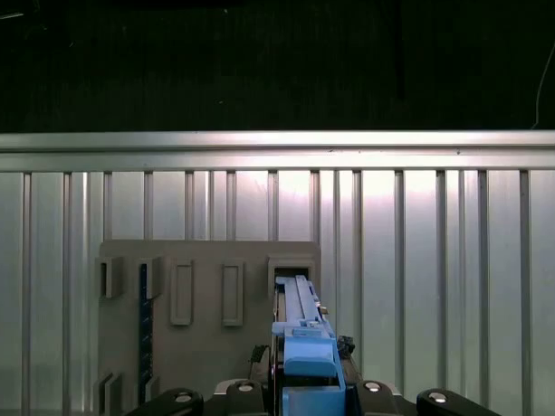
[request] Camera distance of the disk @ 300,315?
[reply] 176 millimetres
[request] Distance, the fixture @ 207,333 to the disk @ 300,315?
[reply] 180 millimetres
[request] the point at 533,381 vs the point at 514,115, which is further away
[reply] the point at 514,115
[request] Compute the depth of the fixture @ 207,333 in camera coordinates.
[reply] 328 millimetres
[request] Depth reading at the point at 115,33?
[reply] 1125 millimetres
